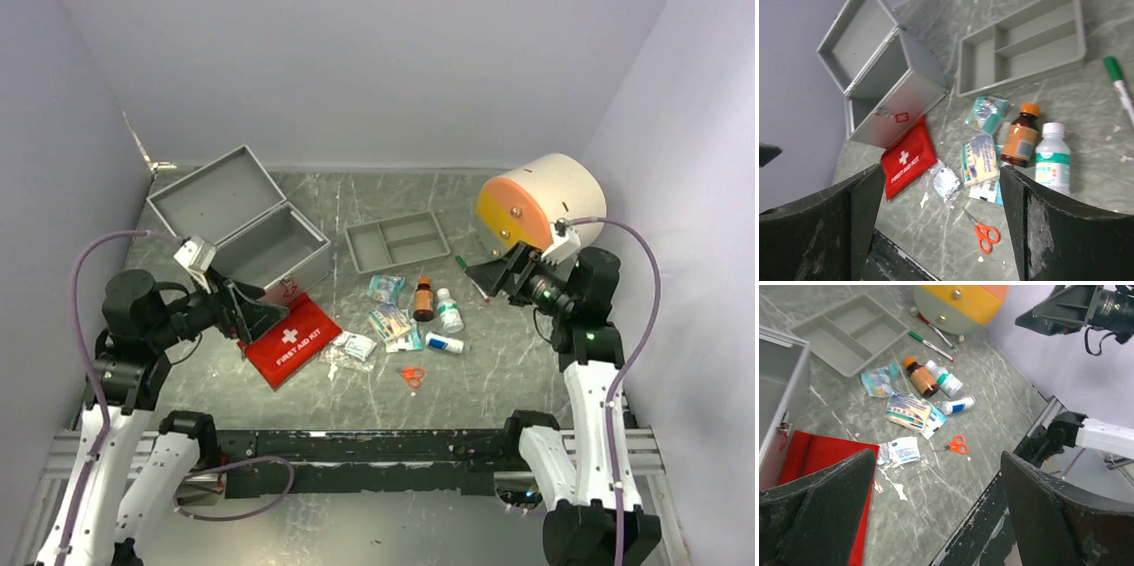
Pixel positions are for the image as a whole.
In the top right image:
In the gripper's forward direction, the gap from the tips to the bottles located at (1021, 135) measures 14.2 cm.
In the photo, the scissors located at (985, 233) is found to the right of the gripper.
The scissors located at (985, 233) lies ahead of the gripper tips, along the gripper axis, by 4.2 cm.
